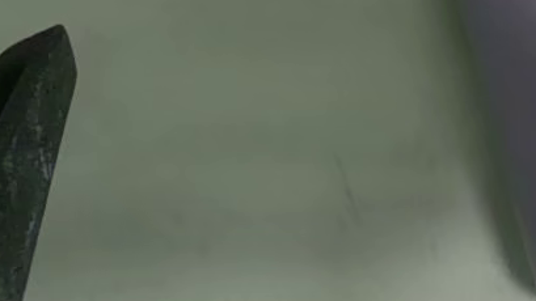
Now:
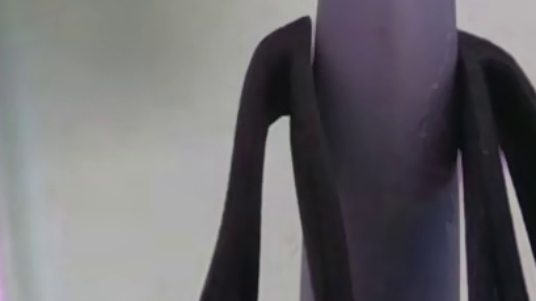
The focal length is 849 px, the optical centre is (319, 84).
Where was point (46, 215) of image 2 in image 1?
out of view
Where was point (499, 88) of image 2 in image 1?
on the gripper
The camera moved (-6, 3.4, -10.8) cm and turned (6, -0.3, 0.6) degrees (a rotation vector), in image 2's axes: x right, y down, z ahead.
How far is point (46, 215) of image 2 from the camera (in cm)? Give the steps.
In image 1: out of view, so can't triangulate
Estimated depth ~ 25.6 cm
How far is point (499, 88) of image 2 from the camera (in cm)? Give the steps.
In image 1: it moves with the camera, so can't triangulate
Estimated depth ~ 11.6 cm
